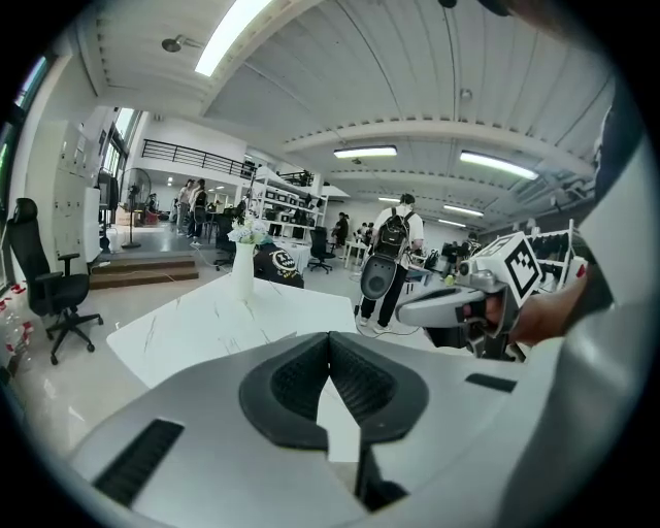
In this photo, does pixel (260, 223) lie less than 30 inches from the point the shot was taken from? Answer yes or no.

Yes

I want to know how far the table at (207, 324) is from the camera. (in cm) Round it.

40

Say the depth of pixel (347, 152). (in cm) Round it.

256

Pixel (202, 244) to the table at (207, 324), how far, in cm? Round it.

349

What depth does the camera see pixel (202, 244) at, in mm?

2896

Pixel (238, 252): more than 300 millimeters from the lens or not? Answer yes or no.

Yes

